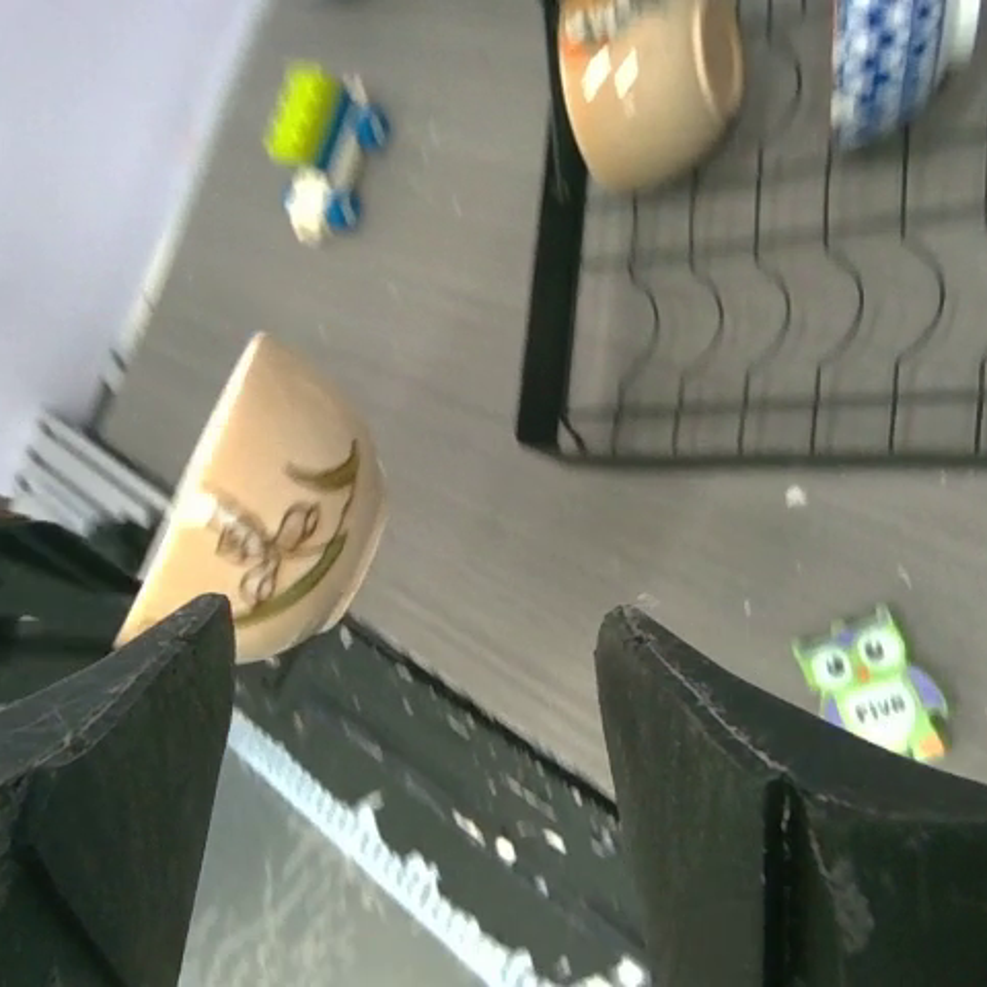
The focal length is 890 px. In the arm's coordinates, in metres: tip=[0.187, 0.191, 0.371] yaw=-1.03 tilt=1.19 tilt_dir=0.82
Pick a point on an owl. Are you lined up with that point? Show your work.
Owl: pixel (881, 698)
Where the gripper would land if lowered vertically: (835, 679)
Error right in the picture ≈ 0.021 m
Error up in the picture ≈ -0.009 m
Picture right, in the arm's axes = (cos(yaw), sin(yaw)) = (cos(-1.03), sin(-1.03)) = (0.515, -0.857)
Picture up, in the arm's axes = (-sin(yaw), cos(yaw)) = (0.857, 0.515)
Move = error right × picture right + error up × picture up = 0.021 × (0.515, -0.857) + (-0.009) × (0.857, 0.515) = (0.003, -0.023) m
New position = tip + move = (0.187, 0.191) + (0.003, -0.023) = (0.190, 0.168) m
Distance to move = √(0.003² + (-0.023)²) = 0.023 m
Lined up (within 0.02 m)? 0.023 ≥ 0.02, so no
